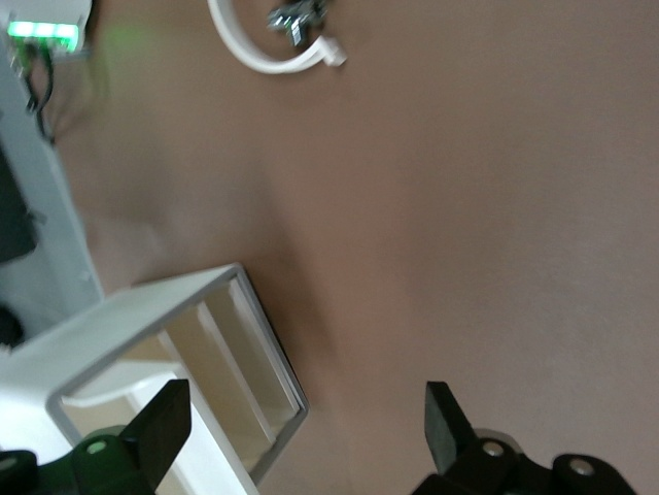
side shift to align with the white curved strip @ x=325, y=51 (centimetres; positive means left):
-0.3
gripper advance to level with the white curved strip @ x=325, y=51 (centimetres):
23.5
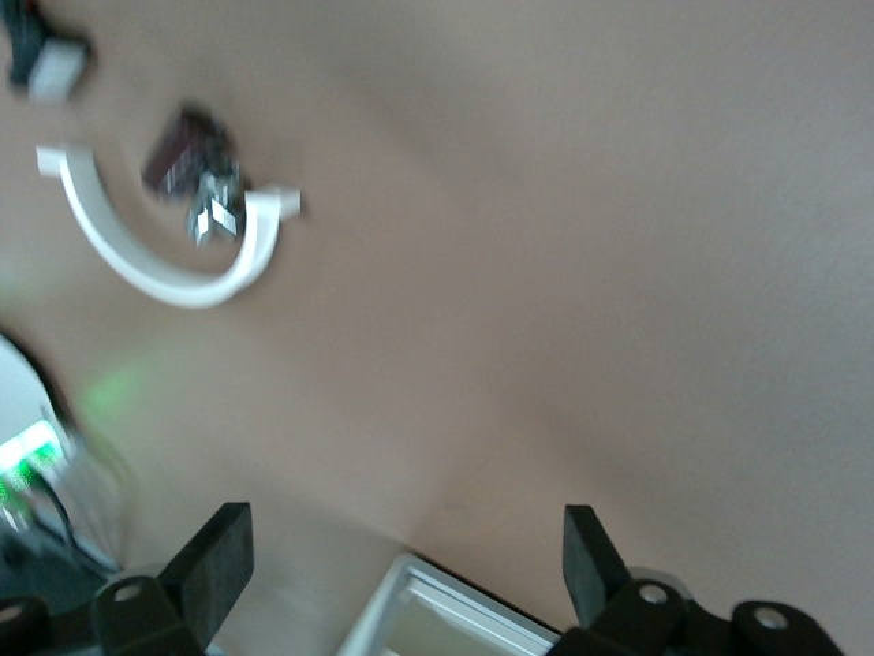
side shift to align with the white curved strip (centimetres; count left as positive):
19.3
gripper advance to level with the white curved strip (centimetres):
23.5
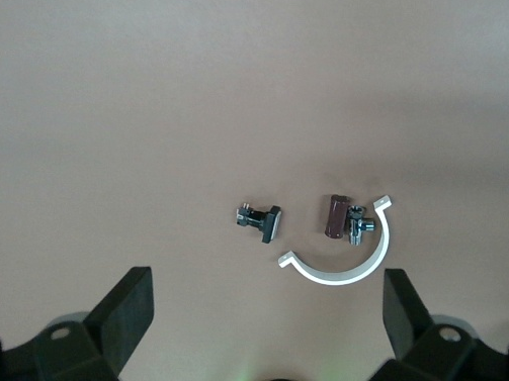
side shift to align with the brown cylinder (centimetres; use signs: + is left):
-8.0
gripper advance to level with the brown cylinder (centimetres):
41.4
